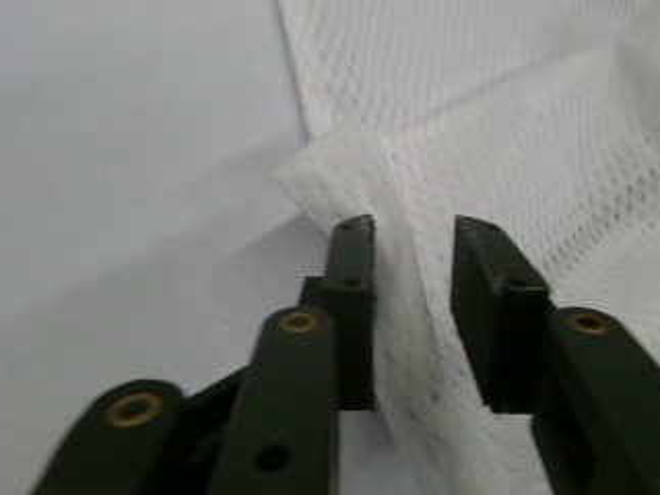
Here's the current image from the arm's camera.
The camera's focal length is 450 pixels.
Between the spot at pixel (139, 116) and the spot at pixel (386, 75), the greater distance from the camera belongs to the spot at pixel (386, 75).
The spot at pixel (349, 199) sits 4.8 inches from the camera.
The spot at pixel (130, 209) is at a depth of 5.5 inches.
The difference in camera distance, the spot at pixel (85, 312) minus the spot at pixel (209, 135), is -1.2 inches.
